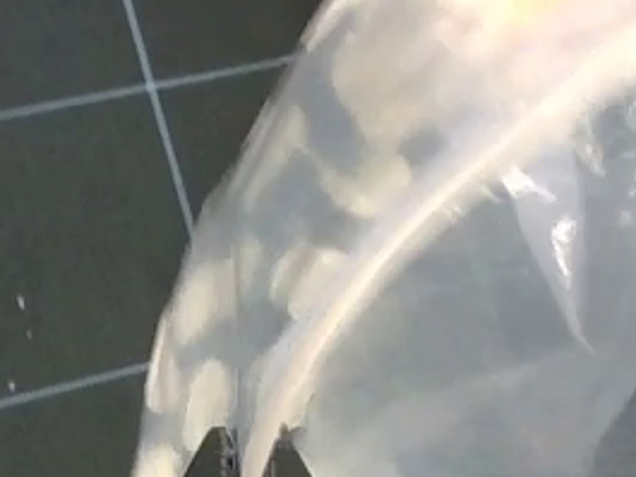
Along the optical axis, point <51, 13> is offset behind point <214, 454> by 24.4 centimeters.
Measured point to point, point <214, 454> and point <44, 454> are 21.6 centimeters apart.
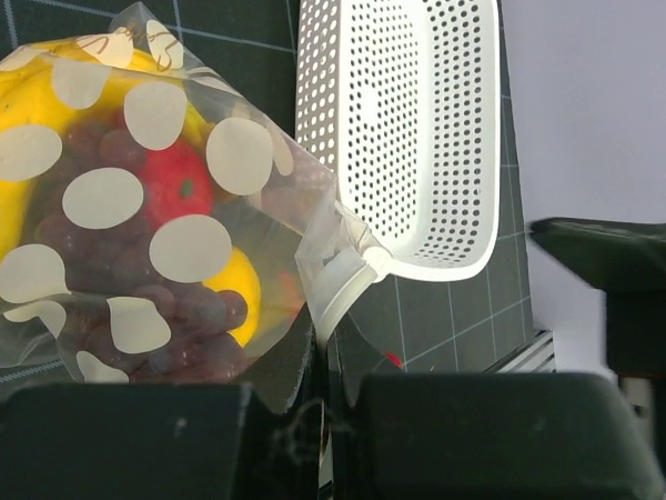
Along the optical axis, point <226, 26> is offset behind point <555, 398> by 31.2 centimeters.
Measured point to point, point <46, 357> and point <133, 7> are 22.1 centimeters apart.
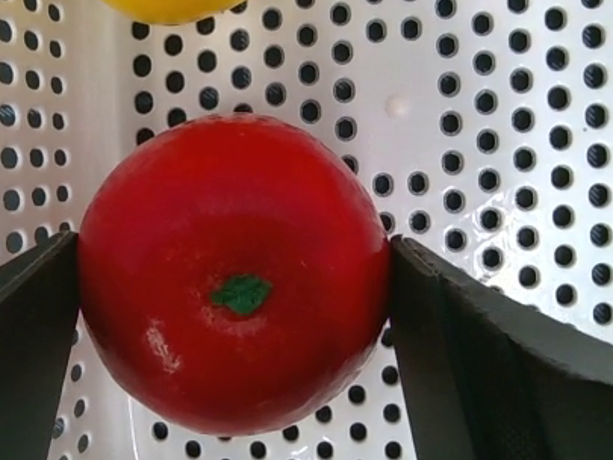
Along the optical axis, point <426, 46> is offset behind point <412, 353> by 5.2 centimeters.
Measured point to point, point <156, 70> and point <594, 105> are 13.4 centimeters apart.
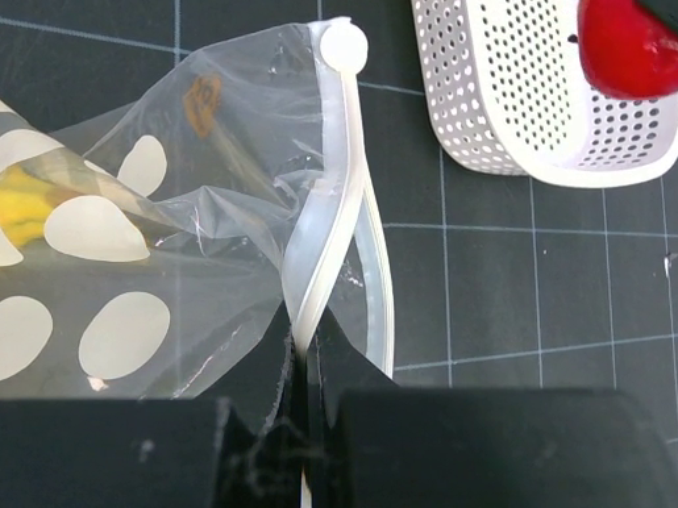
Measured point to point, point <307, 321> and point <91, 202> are 20.6 centimeters apart.
